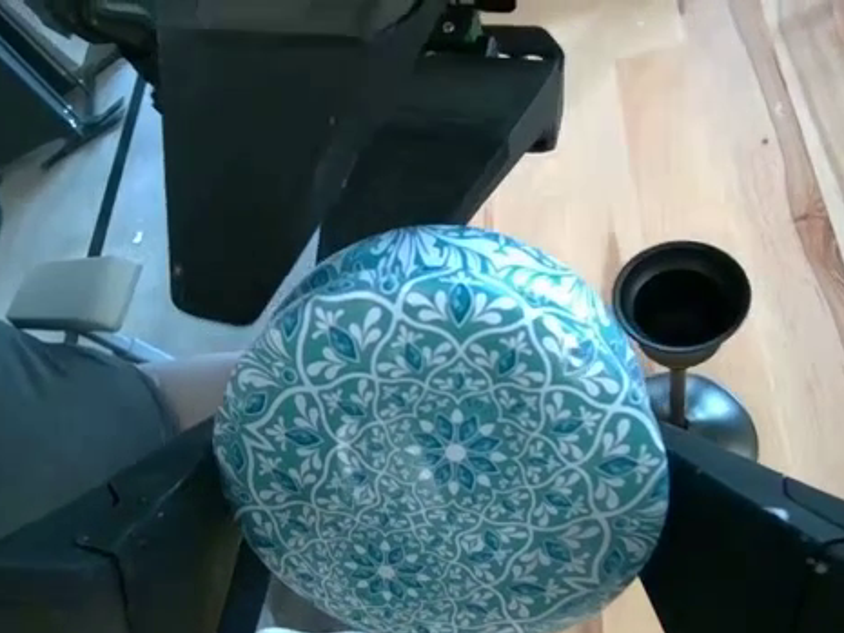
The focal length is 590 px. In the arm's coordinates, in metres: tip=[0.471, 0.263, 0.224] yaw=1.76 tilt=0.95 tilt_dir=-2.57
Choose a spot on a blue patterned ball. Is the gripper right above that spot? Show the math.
Blue patterned ball: at (438, 445)
Where the gripper would land: (436, 424)
Offset right in the image ≈ 0.011 m
Offset up in the image ≈ -0.012 m
Image right, in the arm's axes = (cos(yaw), sin(yaw)) = (cos(1.76), sin(1.76)) = (-0.188, 0.982)
Image up, in the arm's axes = (-sin(yaw), cos(yaw)) = (-0.982, -0.188)
Move = offset right · image right + offset up · image up = 0.011 · (-0.188, 0.982) + (-0.012) · (-0.982, -0.188) = (0.010, 0.013) m
Target = tip + move = (0.471, 0.263) + (0.010, 0.013) = (0.481, 0.276) m
Distance to move = √(0.010² + 0.013²) = 0.016 m
Lined up (within 0.02 m)? 0.016 < 0.02, so yes
